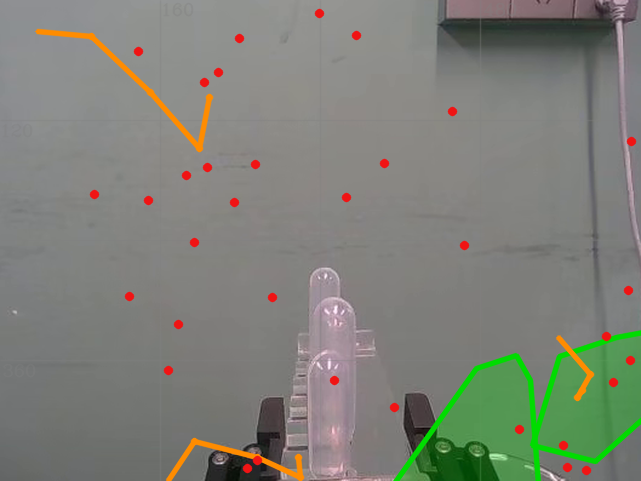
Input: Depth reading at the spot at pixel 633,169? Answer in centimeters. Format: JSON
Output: {"value_cm": 68.1}
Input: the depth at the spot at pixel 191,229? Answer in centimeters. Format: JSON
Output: {"value_cm": 69.2}
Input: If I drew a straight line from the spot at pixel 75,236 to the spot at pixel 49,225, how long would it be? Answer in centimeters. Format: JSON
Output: {"value_cm": 4.1}
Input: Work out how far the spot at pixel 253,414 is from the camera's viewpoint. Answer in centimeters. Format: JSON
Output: {"value_cm": 75.7}
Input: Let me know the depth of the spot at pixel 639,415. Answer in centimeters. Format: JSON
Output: {"value_cm": 75.7}
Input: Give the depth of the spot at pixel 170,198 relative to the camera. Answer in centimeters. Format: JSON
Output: {"value_cm": 68.3}
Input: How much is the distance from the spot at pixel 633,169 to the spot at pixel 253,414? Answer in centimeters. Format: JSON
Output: {"value_cm": 68.1}
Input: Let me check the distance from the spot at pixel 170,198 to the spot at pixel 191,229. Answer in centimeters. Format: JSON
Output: {"value_cm": 5.4}
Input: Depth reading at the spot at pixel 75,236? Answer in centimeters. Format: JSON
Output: {"value_cm": 69.4}
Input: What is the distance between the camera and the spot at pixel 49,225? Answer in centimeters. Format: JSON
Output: {"value_cm": 69.1}
